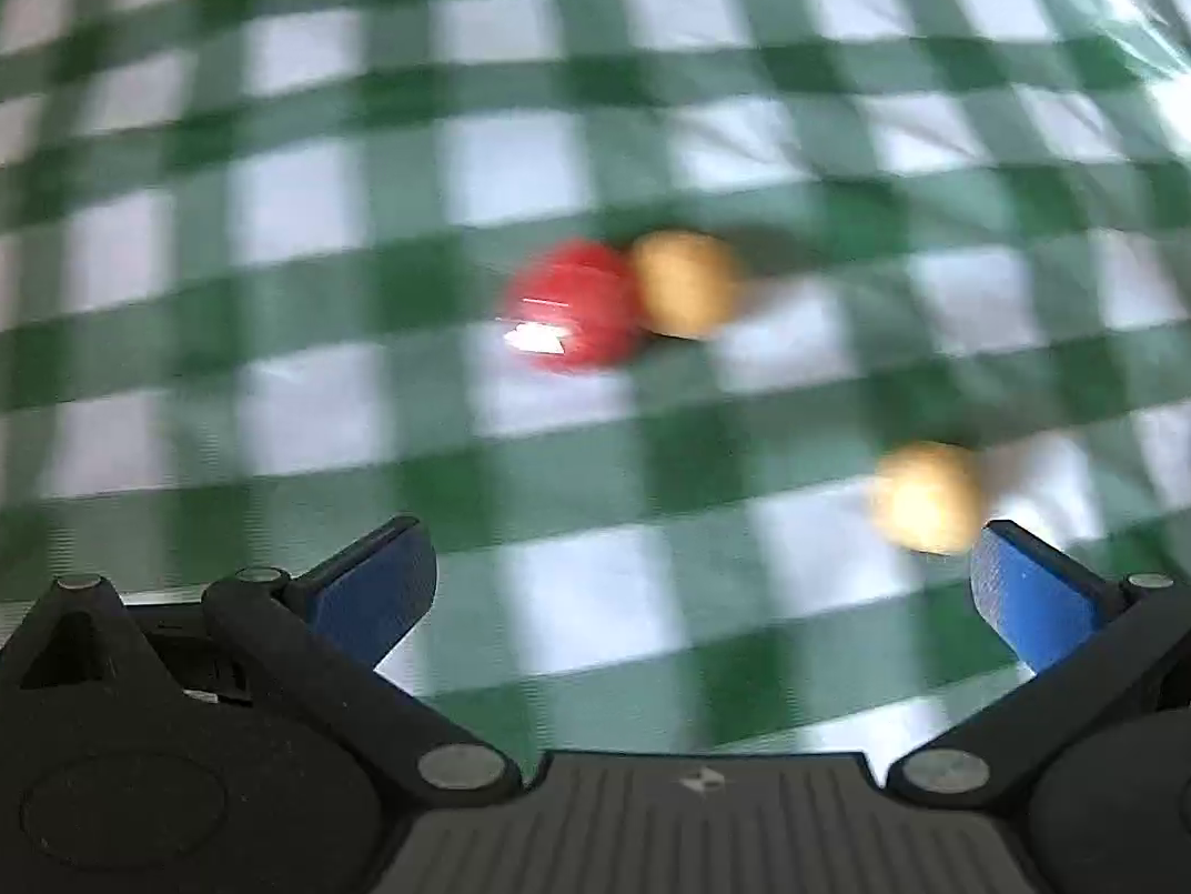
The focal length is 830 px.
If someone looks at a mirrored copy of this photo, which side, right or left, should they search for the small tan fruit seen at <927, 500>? left
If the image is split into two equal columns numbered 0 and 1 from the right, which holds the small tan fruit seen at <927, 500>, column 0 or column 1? column 0
